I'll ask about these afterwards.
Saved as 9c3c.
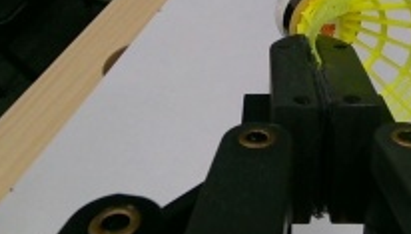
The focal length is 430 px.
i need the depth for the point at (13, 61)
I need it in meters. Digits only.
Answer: 1.061
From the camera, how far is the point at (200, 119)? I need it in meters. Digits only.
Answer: 0.349
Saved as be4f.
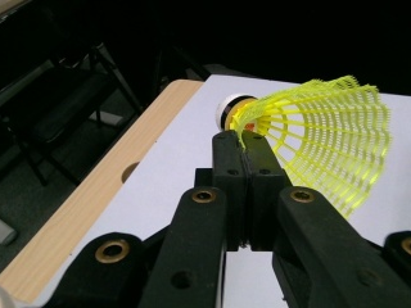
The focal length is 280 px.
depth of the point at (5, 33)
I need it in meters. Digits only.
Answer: 0.758
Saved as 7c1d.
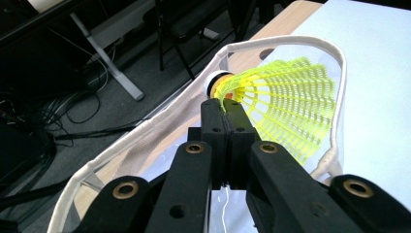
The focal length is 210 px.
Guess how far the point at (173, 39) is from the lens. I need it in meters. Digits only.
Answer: 1.106
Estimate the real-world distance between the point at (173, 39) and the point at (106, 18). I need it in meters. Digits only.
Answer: 0.709
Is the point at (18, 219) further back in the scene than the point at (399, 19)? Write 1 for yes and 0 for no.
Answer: 1
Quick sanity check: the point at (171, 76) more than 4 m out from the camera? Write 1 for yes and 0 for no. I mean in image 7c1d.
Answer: 0
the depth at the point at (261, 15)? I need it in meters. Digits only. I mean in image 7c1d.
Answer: 1.543
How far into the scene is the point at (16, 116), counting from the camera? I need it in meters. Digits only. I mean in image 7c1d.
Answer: 1.414
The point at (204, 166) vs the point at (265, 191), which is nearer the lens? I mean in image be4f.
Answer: point at (265, 191)
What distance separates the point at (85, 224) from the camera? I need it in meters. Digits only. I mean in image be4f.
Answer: 0.416
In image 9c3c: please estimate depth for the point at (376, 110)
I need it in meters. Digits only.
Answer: 0.078
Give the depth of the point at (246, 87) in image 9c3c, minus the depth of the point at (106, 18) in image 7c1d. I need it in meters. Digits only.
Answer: -1.127
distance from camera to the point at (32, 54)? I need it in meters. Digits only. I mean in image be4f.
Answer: 0.884
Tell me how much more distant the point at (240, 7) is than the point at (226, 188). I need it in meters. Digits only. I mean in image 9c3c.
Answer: 0.346
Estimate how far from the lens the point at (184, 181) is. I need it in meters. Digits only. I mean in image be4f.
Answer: 0.401
